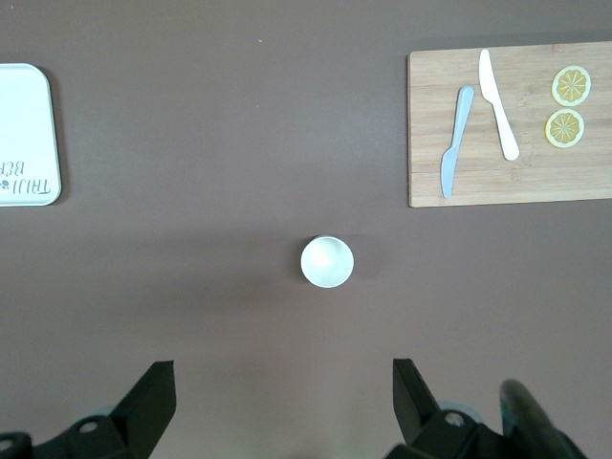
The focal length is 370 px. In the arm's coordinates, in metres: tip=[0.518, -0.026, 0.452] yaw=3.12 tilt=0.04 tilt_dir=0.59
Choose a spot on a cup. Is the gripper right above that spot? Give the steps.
Cup: at (328, 260)
Where the gripper would land: (307, 229)
Gap right in the image ≈ 0.034 m
Gap up in the image ≈ -0.050 m
Image right, in the arm's axes = (cos(yaw), sin(yaw)) = (cos(3.12), sin(3.12)) = (-1.000, 0.022)
Image up, in the arm's axes = (-sin(yaw), cos(yaw)) = (-0.022, -1.000)
Move = gap right × image right + gap up × image up = 0.034 × (-1.000, 0.022) + (-0.050) × (-0.022, -1.000) = (-0.033, 0.051) m
New position = tip + move = (0.518, -0.026) + (-0.033, 0.051) = (0.485, 0.025) m
Distance to move = √((-0.033)² + 0.051²) = 0.061 m
Lined up (within 0.02 m)? 0.061 ≥ 0.02, so no
